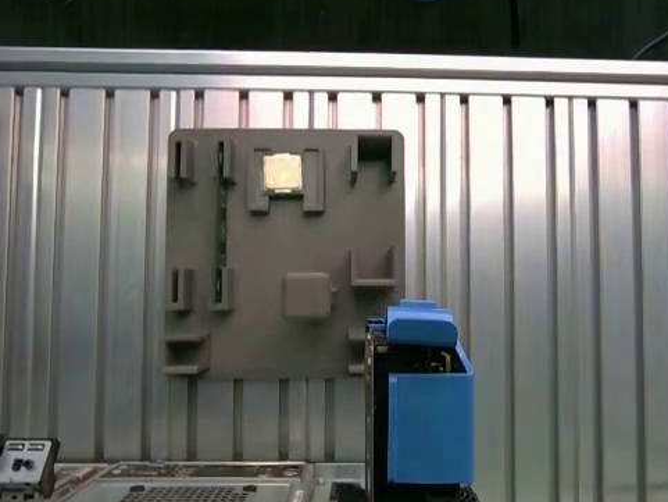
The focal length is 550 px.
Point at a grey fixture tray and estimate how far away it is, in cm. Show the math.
Location: (285, 220)
Edges: (285, 131), (285, 377)
Size in pixels = 377 - 131 = 246 px
Physical size ~ 21.3 cm
Distance = focal length * physical size / size in pixels = 550 * 21.3 / 246 = 47.6 cm
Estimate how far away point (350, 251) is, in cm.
47.9
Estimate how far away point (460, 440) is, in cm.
12.7
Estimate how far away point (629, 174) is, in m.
0.503
